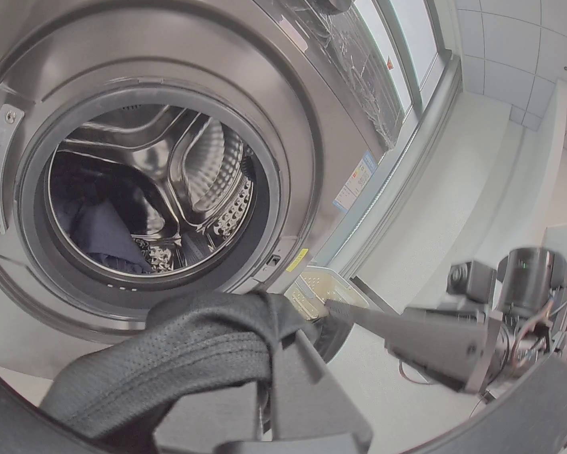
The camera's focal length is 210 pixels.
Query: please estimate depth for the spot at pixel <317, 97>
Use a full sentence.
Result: The estimated depth of the spot at pixel <317, 97> from the camera is 21.9 cm.
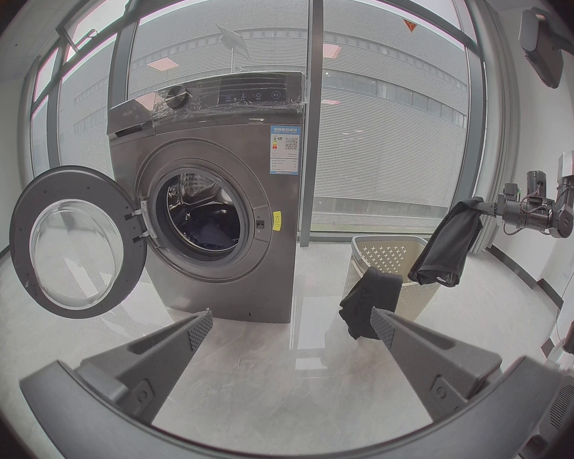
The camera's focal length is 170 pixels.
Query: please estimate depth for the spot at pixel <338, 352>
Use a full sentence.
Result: The estimated depth of the spot at pixel <338, 352> from the camera is 54.9 cm.
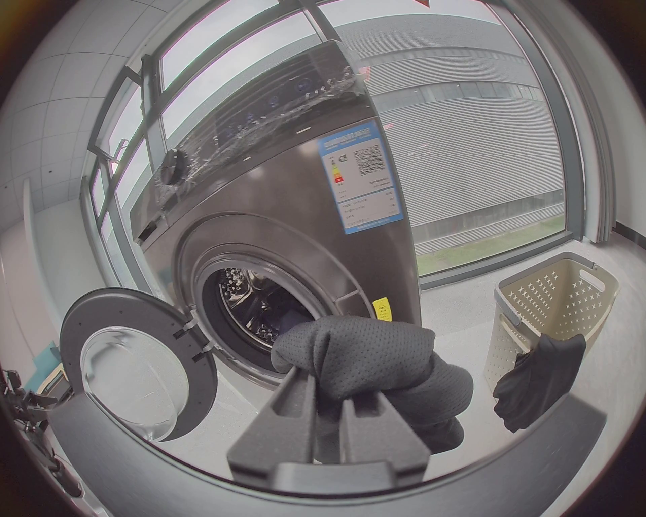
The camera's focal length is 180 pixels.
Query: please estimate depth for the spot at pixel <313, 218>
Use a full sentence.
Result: The estimated depth of the spot at pixel <313, 218> from the camera is 20.2 cm.
